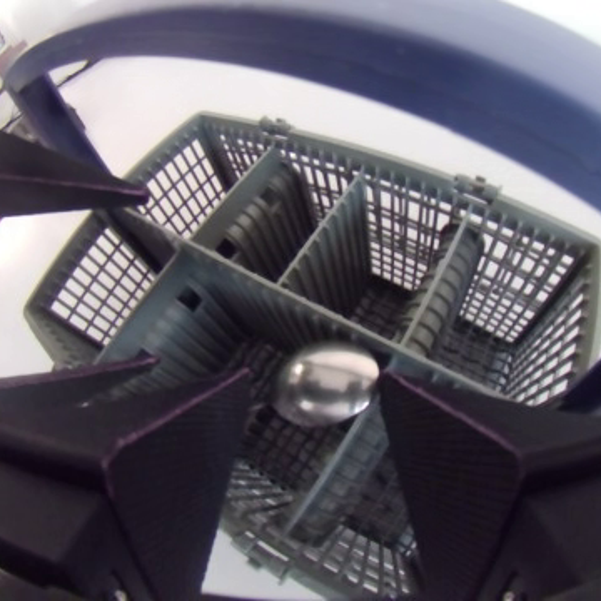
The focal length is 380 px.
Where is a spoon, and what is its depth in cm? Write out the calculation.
Pixel: (323, 384)
Edge pixels: (324, 343), (324, 426)
Size in the image = 426 - 343 = 83 px
Physical size ≈ 2.7 cm
Depth = focal length × physical size / size in the image = 380 × 2.7 / 83 = 12.4 cm
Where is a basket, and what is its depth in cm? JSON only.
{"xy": [471, 266], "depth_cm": 15.0}
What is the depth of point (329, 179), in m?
0.183
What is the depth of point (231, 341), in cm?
21.3
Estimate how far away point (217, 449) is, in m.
0.081
